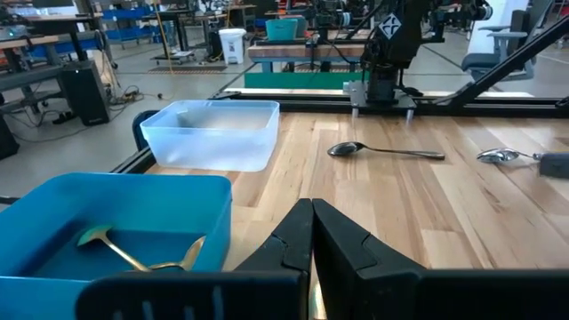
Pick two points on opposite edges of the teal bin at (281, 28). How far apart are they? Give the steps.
Actual size ≈ 17.2 cm
Edge pixels: (267, 29), (296, 29)
Size in pixels = 296 - 267 = 29 px
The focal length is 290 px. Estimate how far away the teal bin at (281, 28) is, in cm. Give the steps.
Distance = focal length × actual size / size in pixels = 290 × 17.2 / 29 = 172.0 cm
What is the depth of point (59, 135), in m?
2.768
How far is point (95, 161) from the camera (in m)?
2.267
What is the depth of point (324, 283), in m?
0.083
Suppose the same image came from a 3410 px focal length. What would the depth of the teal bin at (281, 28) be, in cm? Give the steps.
Distance = focal length × actual size / size in pixels = 3410 × 17.2 / 29 = 2022.5 cm
